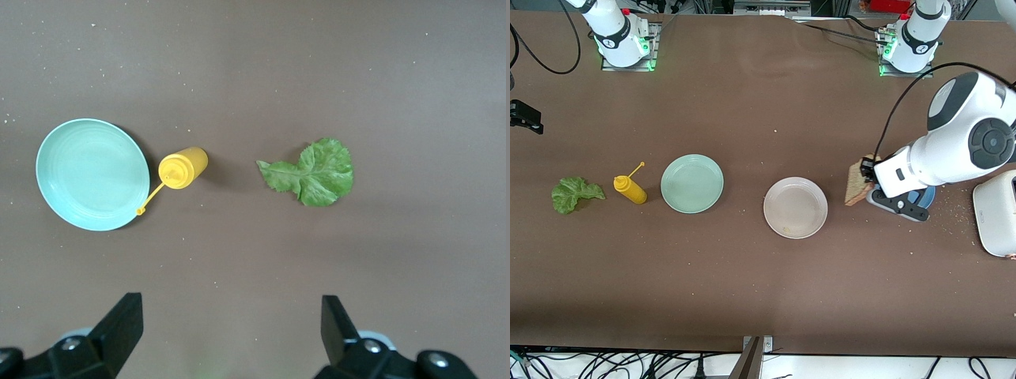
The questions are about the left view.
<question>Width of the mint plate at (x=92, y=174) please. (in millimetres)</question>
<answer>I'd put it at 194 mm.</answer>
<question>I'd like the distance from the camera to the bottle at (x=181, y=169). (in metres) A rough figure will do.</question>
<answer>That's 0.40 m.</answer>
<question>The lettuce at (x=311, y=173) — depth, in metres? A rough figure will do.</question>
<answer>Roughly 0.53 m.</answer>
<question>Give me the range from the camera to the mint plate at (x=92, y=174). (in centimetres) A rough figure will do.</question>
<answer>It's about 55 cm away.</answer>
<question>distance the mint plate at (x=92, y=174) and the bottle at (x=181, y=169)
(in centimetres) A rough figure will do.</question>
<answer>About 25 cm.</answer>
